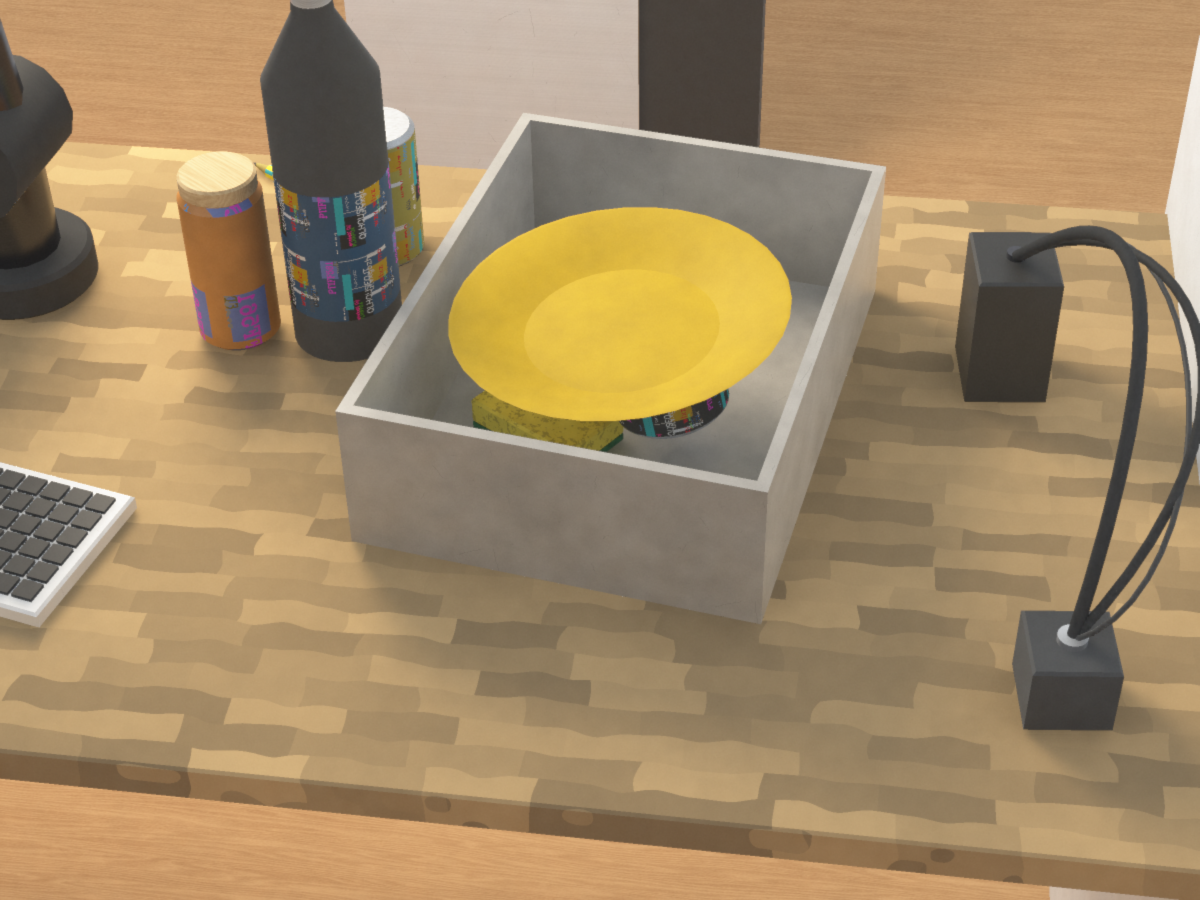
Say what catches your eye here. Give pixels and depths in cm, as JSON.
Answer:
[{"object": "jar", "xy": [228, 250], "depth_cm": 158.1}]

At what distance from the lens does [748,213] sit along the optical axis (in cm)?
167.7

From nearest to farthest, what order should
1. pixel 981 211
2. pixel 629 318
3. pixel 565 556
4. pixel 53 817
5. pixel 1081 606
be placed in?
pixel 1081 606 < pixel 565 556 < pixel 629 318 < pixel 981 211 < pixel 53 817

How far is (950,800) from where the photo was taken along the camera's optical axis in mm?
1290

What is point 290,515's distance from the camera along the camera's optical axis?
59.05 inches

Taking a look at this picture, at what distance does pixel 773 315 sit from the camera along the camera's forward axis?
147.8cm

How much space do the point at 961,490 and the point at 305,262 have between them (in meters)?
0.523

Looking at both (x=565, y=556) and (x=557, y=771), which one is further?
(x=565, y=556)

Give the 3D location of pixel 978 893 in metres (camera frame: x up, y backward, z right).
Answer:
(-0.479, -2.235, 0.409)

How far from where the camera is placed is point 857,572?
4.745ft

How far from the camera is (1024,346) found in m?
1.549

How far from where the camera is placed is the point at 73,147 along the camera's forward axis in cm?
188.4

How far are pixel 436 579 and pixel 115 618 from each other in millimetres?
221

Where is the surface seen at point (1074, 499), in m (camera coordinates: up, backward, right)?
(-0.036, -1.501, 0.344)

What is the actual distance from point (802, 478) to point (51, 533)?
534 mm

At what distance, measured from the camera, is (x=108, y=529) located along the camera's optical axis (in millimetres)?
1473

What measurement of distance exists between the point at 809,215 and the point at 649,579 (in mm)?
394

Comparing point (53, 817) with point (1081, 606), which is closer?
point (1081, 606)
